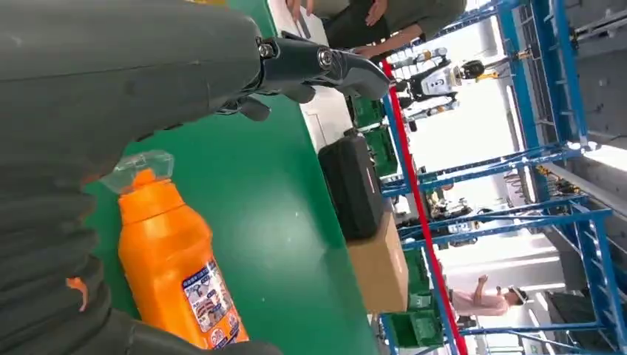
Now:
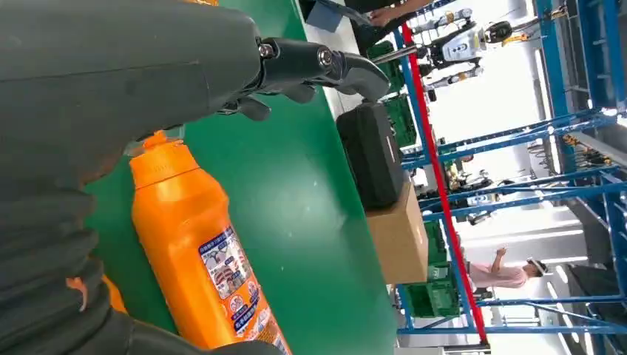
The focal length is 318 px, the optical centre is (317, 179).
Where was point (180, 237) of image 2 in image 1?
[165, 272]
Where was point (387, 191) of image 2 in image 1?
[366, 222]
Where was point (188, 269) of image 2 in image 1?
[171, 303]
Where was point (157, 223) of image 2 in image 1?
[143, 258]
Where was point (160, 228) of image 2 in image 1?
[146, 263]
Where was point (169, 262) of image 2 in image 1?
[153, 296]
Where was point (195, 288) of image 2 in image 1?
[177, 322]
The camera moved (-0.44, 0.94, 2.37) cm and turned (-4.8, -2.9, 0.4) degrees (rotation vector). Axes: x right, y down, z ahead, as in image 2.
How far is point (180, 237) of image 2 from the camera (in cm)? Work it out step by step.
Same point in image 1: (165, 272)
Lens distortion: small
Without the rotation = (165, 272) rotated by (4.8, 2.9, -0.4) degrees = (188, 243)
Parallax in x = 188 - 180 = 8 px, too small to triangulate
Depth by eye: about 24.8 cm
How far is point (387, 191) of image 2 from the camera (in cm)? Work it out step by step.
Same point in image 1: (366, 222)
Lens distortion: small
Without the rotation = (366, 222) rotated by (4.8, 2.9, -0.4) degrees = (382, 195)
Parallax in x = 382 - 387 = -5 px, too small to triangulate
Depth by eye: about 78.8 cm
